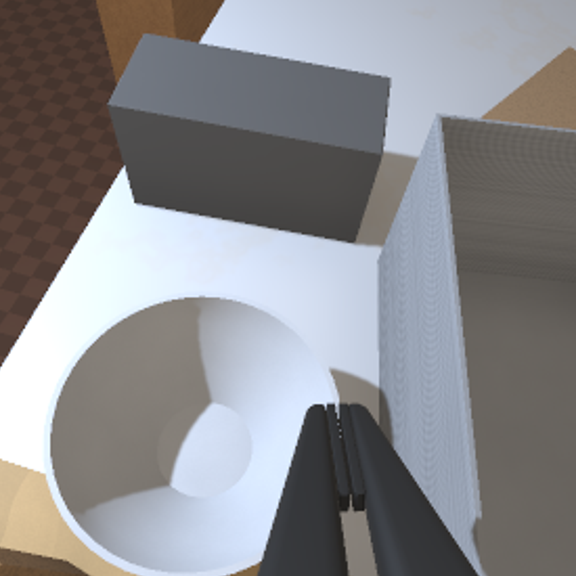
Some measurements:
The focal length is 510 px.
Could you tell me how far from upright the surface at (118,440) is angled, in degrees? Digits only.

38

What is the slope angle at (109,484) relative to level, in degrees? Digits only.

55

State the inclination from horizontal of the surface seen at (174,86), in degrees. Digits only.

0

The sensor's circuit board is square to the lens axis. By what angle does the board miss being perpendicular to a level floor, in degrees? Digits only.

58

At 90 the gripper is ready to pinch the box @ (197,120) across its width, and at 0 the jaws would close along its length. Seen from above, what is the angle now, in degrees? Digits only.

10

